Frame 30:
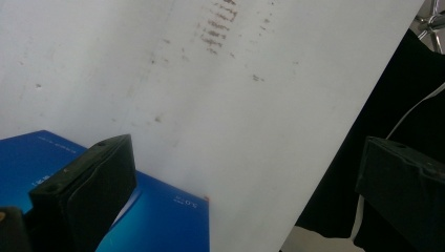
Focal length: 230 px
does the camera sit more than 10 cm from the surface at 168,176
Yes
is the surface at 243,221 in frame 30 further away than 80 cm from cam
No
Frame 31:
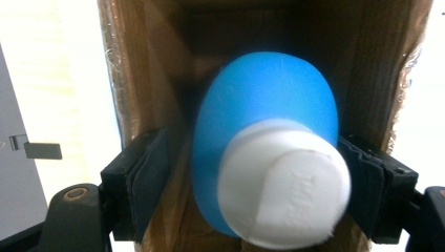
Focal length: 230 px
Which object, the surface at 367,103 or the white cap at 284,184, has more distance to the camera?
The surface at 367,103
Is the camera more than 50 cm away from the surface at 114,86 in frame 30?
No
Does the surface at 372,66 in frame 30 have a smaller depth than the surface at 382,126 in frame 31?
No
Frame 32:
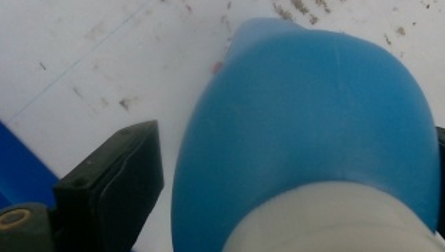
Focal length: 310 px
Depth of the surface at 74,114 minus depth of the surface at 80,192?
15.9 cm
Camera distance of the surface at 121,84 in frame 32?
21.7 cm
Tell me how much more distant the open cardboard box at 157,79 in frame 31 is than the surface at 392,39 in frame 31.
3.4 cm
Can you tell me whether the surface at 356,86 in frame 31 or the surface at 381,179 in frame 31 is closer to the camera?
The surface at 381,179 in frame 31
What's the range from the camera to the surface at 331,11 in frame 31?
12.2 cm
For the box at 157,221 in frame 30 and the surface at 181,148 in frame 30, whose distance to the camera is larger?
The surface at 181,148 in frame 30
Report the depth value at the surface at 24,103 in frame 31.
27.0 cm
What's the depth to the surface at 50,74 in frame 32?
21.8 cm
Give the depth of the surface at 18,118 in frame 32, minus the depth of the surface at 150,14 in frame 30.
-5.6 cm
